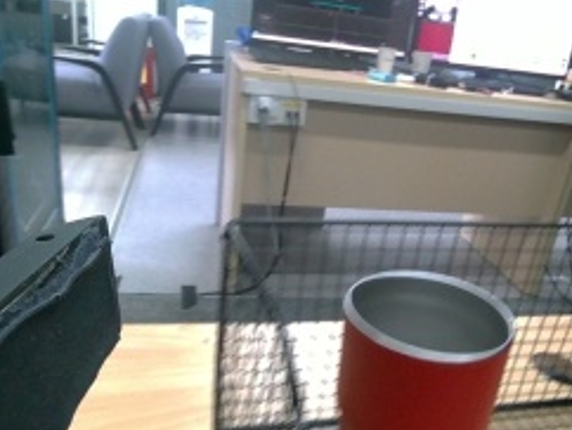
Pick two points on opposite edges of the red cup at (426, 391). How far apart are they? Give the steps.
True size ≈ 7.5 cm
Opposite edges: (338, 389), (494, 393)
Size in the image = √((494 − 338)² + (393 − 389)²) = 156 px
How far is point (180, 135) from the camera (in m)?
3.552
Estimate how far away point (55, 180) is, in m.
1.769
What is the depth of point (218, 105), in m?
3.542
